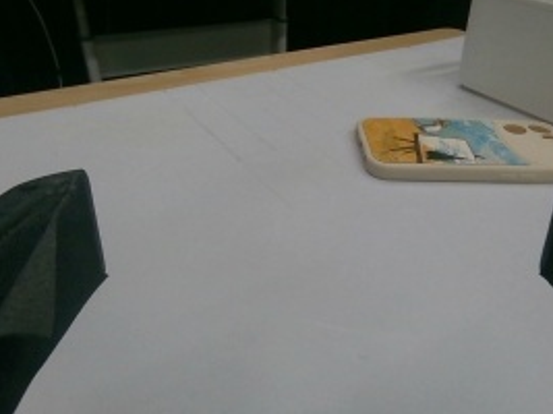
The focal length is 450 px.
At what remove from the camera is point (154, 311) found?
21.4 centimetres

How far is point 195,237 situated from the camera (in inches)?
10.20

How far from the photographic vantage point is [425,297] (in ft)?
0.729

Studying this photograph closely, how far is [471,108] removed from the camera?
41.8 cm

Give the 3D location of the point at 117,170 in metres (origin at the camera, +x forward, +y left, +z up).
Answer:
(0.316, 0.109, 0.025)

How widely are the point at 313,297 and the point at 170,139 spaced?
0.631 ft

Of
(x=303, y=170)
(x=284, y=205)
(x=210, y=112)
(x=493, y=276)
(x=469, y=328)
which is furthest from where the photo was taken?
(x=210, y=112)

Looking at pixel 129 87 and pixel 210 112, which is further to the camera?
pixel 129 87

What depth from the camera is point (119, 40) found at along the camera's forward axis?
5.488 feet

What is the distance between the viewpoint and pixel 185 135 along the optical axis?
36.2 centimetres

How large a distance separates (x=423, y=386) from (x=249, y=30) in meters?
1.898

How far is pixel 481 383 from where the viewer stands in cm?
18.2

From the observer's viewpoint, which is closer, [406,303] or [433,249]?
[406,303]

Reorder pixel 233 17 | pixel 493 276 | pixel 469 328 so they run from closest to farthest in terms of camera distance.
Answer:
pixel 469 328 < pixel 493 276 < pixel 233 17

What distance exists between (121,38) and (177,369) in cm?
171.3

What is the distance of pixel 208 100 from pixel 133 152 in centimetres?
10.8

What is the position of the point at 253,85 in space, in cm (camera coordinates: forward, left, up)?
(45.0, 2.2, 12.0)

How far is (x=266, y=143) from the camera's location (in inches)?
13.85

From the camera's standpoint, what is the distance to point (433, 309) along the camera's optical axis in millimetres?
216

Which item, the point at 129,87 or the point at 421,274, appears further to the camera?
the point at 129,87

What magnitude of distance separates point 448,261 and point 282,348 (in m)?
0.108

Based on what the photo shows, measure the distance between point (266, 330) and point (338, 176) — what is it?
14.2 cm

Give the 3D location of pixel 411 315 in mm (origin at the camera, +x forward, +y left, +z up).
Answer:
(212, -65, -53)
